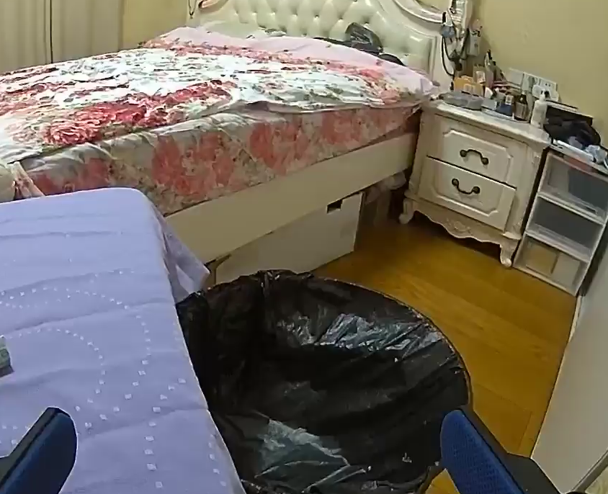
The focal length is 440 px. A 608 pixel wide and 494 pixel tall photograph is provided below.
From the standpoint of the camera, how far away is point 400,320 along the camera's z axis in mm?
446

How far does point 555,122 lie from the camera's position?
1.56 m

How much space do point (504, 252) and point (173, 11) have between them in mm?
2778

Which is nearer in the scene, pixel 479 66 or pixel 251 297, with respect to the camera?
pixel 251 297

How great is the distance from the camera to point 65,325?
26.7 cm

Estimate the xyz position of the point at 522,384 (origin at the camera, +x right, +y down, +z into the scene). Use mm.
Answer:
(650, 385, 1145)

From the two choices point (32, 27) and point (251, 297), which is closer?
point (251, 297)

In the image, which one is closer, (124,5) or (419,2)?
(419,2)

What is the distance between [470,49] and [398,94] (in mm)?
696

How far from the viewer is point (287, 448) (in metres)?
0.42

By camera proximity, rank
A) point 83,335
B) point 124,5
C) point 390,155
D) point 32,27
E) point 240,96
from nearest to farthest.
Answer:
point 83,335, point 240,96, point 390,155, point 32,27, point 124,5

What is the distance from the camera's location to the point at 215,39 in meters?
2.20

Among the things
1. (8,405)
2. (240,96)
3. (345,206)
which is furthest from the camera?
(345,206)

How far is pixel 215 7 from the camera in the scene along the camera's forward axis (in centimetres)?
261.1

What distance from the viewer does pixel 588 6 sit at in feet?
4.87

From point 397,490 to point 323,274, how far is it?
50.34 inches

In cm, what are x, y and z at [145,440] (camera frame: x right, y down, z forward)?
(-7.9, 9.7, 19.8)

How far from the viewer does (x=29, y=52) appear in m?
2.39

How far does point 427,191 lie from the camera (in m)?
1.84

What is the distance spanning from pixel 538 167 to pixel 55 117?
5.244 feet

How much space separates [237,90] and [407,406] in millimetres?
895

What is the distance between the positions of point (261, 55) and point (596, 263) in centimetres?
167.5

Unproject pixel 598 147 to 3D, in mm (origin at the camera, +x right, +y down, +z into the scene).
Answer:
(1155, -409, 1432)
